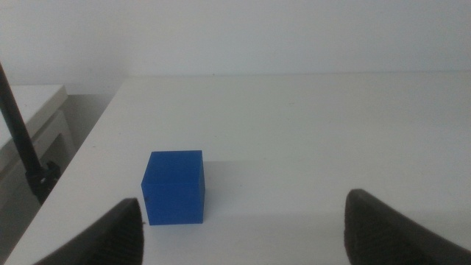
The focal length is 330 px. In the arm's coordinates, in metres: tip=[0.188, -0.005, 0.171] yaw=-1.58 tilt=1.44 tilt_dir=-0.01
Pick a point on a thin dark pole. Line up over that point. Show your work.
Thin dark pole: pixel (18, 140)
Going straight down, the gripper lands: below the picture
Gap right in the picture ~ -0.294 m
Gap up in the picture ~ 0.300 m
Picture right, in the arm's axes = (cos(yaw), sin(yaw)) = (cos(-1.58), sin(-1.58)) = (-0.009, -1.000)
Picture up, in the arm's axes = (-sin(yaw), cos(yaw)) = (1.000, -0.009)
Move = gap right * picture right + gap up * picture up = -0.294 * (-0.009, -1.000) + 0.300 * (1.000, -0.009) = (0.303, 0.291) m
New position = tip + move = (0.188, -0.005) + (0.303, 0.291) = (0.491, 0.286) m
Length of the move = sqrt(0.303**2 + 0.291**2) = 0.420 m
Lined up before moving (within 0.02 m)? 0.420 >= 0.02, so no
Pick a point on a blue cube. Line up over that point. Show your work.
Blue cube: pixel (174, 187)
Going straight down, the gripper lands: below the picture
Gap right in the picture ~ -0.059 m
Gap up in the picture ~ 0.148 m
Picture right, in the arm's axes = (cos(yaw), sin(yaw)) = (cos(-1.58), sin(-1.58)) = (-0.009, -1.000)
Picture up, in the arm's axes = (-sin(yaw), cos(yaw)) = (1.000, -0.009)
Move = gap right * picture right + gap up * picture up = -0.059 * (-0.009, -1.000) + 0.148 * (1.000, -0.009) = (0.149, 0.058) m
New position = tip + move = (0.188, -0.005) + (0.149, 0.058) = (0.337, 0.053) m
Length of the move = sqrt(0.149**2 + 0.058**2) = 0.160 m
Lined up before moving (within 0.02 m)? 0.160 >= 0.02, so no
